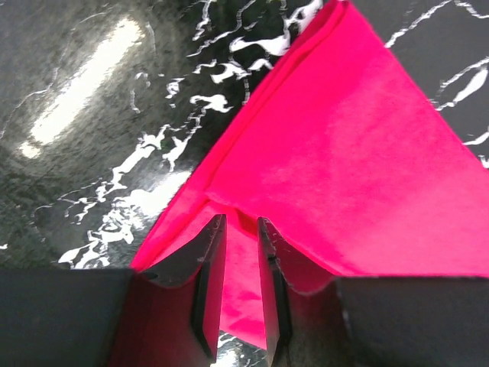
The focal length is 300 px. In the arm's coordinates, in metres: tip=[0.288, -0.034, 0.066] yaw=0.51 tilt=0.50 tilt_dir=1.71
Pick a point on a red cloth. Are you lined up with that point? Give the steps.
Red cloth: pixel (337, 152)
Going straight down, the gripper lands at: (228, 187)
Offset right in the image ≈ 0.075 m
Offset up in the image ≈ 0.020 m
Image right, in the arm's axes = (cos(yaw), sin(yaw)) = (cos(0.51), sin(0.51)) = (0.873, 0.488)
Image up, in the arm's axes = (-sin(yaw), cos(yaw)) = (-0.488, 0.873)
Move = offset right × image right + offset up × image up = 0.075 × (0.873, 0.488) + 0.020 × (-0.488, 0.873) = (0.056, 0.054) m
Target = tip + move = (0.288, -0.034) + (0.056, 0.054) = (0.344, 0.020) m
Length of the move = √(0.056² + 0.054²) = 0.078 m
Lined up (within 0.02 m)? 0.078 ≥ 0.02, so no
